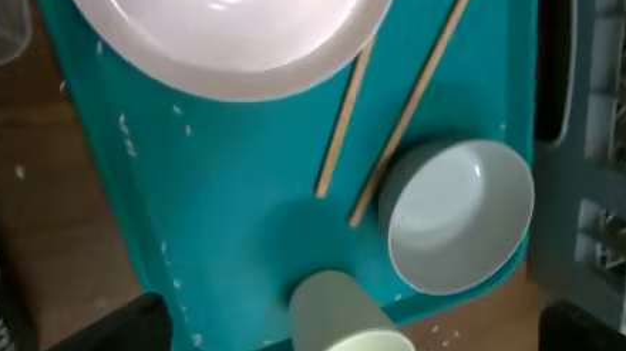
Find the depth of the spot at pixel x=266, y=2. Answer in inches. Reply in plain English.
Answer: The spot at pixel x=266, y=2 is at a depth of 10.7 in.
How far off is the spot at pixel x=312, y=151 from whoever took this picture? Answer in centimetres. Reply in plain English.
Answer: From the lens, the spot at pixel x=312, y=151 is about 31.8 cm away.
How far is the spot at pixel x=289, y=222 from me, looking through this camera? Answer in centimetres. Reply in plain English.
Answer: The estimated depth of the spot at pixel x=289, y=222 from the camera is 33.3 cm.
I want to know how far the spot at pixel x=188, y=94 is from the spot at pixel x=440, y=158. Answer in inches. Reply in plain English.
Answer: The real-world distance between the spot at pixel x=188, y=94 and the spot at pixel x=440, y=158 is approximately 7.2 in.
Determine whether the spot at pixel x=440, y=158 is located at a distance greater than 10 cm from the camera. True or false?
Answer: true
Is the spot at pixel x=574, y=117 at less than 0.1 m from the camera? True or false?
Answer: false
